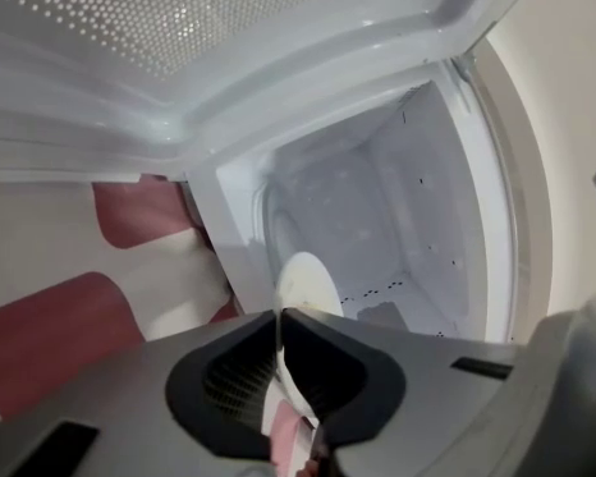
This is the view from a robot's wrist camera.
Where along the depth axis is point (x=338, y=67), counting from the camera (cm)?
7.6 centimeters
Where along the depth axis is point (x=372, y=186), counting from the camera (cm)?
35.6 centimeters
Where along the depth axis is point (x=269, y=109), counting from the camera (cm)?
9.3 centimeters
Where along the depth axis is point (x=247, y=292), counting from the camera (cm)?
15.1 centimeters
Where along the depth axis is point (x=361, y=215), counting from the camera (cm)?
37.3 centimeters
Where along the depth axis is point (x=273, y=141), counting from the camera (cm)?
13.0 centimeters
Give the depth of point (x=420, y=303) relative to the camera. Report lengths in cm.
29.6 centimeters
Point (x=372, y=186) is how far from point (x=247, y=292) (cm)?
30.9 centimeters
